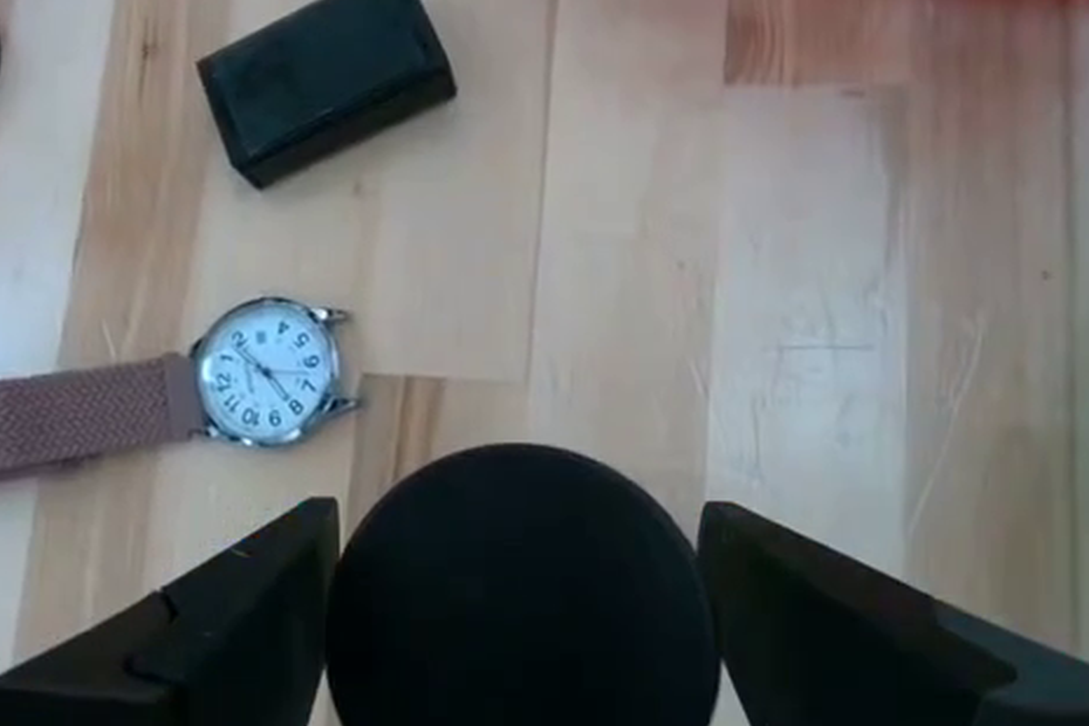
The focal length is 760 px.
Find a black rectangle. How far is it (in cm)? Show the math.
Location: (340, 69)
Edge pixels: (218, 127), (432, 26)
Apparent span = √((432 − 218)² + (127 − 26)²) = 237 px
True span ≈ 6.1 cm
Depth = focal length × true span / apparent span = 760 × 6.1 / 237 = 19.6 cm
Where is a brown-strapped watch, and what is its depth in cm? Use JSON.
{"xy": [247, 394], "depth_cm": 19.3}
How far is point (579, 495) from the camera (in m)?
0.090
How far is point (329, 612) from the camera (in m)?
0.093
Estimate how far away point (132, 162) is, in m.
0.219
